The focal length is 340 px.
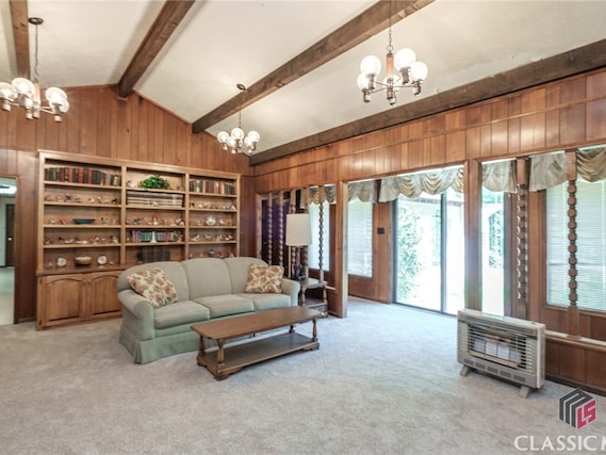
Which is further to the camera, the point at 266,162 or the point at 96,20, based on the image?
the point at 266,162

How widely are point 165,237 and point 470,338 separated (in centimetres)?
499

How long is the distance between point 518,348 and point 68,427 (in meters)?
3.54

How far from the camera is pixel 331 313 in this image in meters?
5.41

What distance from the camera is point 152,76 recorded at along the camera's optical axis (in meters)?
5.12

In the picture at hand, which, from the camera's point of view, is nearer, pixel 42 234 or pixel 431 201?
pixel 42 234

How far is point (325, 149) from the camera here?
5543mm

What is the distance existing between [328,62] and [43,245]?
4648 mm

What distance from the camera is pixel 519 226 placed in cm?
341

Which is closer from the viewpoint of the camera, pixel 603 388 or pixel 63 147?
pixel 603 388

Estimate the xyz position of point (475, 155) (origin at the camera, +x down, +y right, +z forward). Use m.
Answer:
(-0.79, 1.88, 3.63)

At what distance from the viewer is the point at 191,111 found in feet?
19.5

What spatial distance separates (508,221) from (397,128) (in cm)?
208

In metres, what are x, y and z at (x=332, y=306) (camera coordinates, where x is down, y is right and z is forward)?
(1.27, 0.49, 5.43)

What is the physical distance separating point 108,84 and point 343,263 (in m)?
4.80

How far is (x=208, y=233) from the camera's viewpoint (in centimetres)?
669

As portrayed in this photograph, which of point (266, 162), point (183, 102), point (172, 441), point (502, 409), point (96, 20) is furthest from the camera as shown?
point (266, 162)

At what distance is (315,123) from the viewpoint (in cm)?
528

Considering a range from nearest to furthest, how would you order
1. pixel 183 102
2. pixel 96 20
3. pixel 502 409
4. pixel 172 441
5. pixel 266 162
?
pixel 172 441
pixel 502 409
pixel 96 20
pixel 183 102
pixel 266 162

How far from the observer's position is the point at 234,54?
13.2 ft

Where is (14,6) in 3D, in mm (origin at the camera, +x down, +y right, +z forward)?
(-1949, -2548, 2991)

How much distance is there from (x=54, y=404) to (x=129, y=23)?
372 cm

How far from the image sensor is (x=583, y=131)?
2.92 metres
